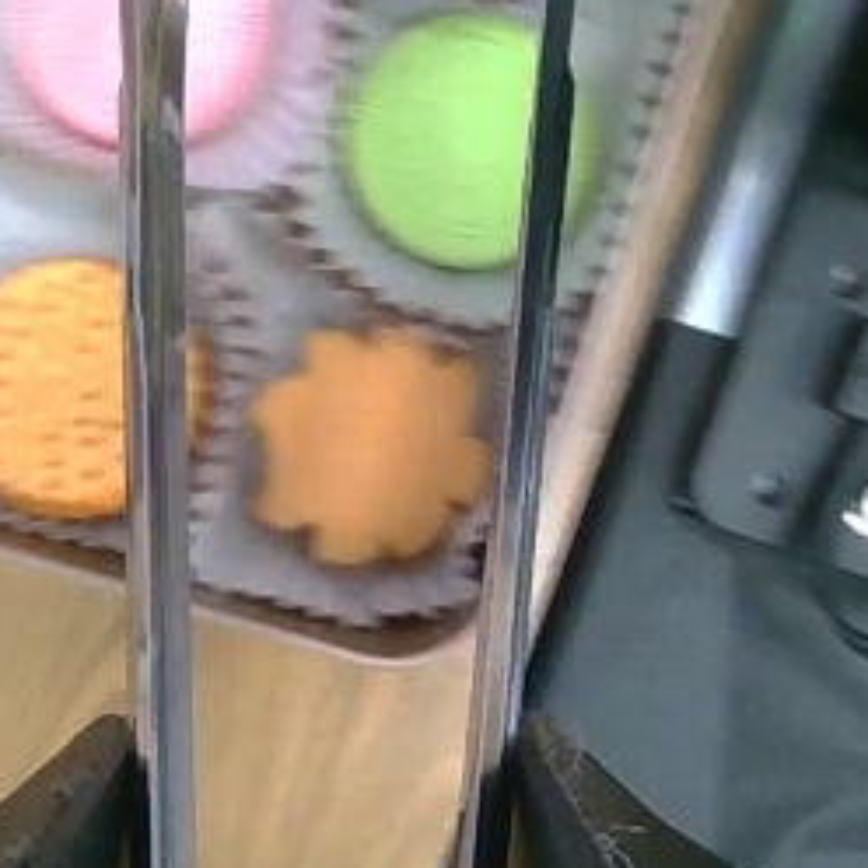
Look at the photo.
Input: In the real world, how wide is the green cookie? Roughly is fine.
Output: around 3 centimeters
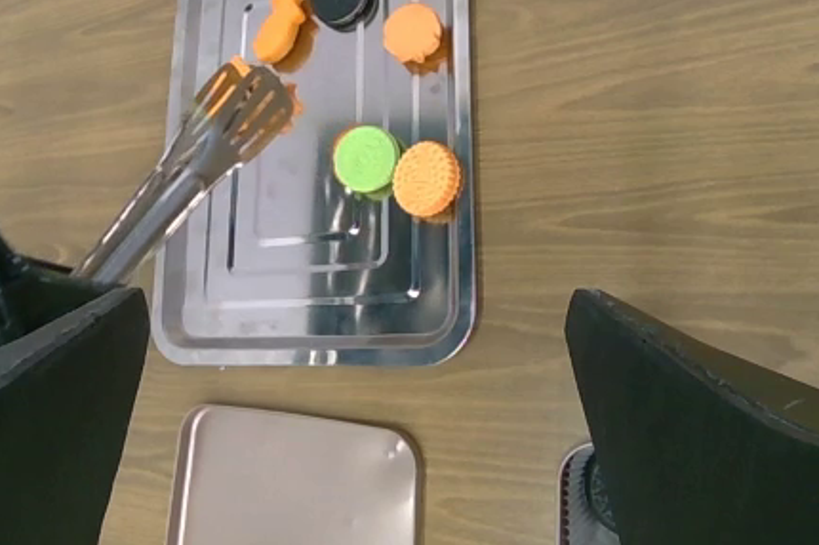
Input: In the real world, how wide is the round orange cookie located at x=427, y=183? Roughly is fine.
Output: around 5 centimeters
